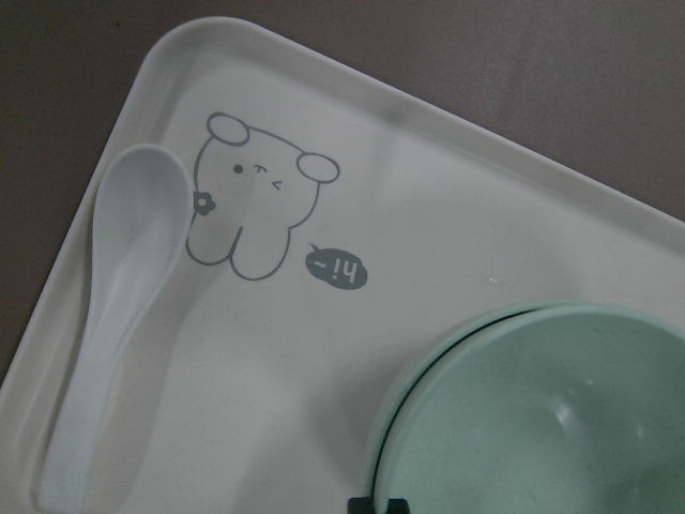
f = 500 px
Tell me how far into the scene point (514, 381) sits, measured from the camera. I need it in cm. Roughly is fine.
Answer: 19 centimetres
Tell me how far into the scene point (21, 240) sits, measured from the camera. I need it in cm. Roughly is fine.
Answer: 20 centimetres
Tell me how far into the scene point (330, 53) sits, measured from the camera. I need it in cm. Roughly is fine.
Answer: 22 centimetres
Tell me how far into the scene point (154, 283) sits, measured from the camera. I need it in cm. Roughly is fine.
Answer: 20 centimetres
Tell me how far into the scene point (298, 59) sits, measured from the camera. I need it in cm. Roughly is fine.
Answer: 21 centimetres
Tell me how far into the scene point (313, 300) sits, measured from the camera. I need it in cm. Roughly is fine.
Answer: 22 centimetres
